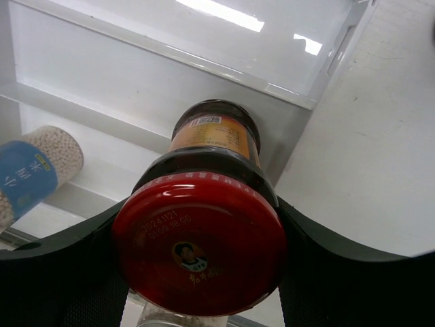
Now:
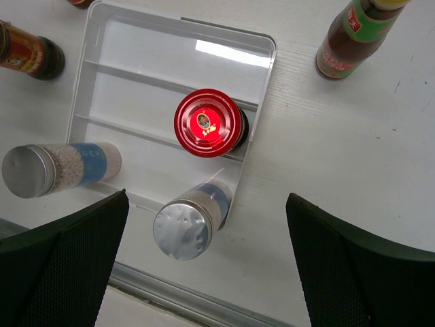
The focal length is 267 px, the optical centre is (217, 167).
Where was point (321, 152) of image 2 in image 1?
[392, 178]
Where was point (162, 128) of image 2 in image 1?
[138, 115]
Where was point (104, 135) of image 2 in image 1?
[49, 116]
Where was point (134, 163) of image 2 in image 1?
[103, 160]
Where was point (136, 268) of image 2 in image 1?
hidden
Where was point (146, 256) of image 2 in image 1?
hidden
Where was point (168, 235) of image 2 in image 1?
out of view
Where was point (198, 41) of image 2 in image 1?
out of view
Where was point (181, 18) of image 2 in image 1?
out of view
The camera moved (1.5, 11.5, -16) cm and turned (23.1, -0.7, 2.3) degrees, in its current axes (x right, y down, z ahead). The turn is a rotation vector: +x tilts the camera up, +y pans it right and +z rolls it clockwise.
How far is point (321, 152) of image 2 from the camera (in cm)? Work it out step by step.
Match in image 1: (392, 178)
Lens distortion: small
With the camera's turn undone = (392, 178) rotated by (-23.1, 0.7, -2.3) degrees = (417, 286)
Parallax in y = 286 - 152 = 134 px
Pixels from centre = 286 - 167 = 119 px
Depth = (focal length * move down - pixels from centre * move ahead) / parallax = (267 * 11.5 - 119 * (-16)) / 134 = (3070.5 - (-1904)) / 134 = 4974.5 / 134 = 37.1 cm
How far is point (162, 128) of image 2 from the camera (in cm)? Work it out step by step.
Match in image 1: (138, 115)
Lens distortion: small
With the camera's turn undone = (138, 115) rotated by (-23.1, 0.7, -2.3) degrees = (141, 227)
Parallax in y = 227 - 128 = 99 px
Pixels from centre = 227 - 167 = 60 px
Depth = (focal length * move down - pixels from centre * move ahead) / parallax = (267 * 11.5 - 60 * (-16)) / 99 = (3070.5 - (-960)) / 99 = 4030.5 / 99 = 40.7 cm
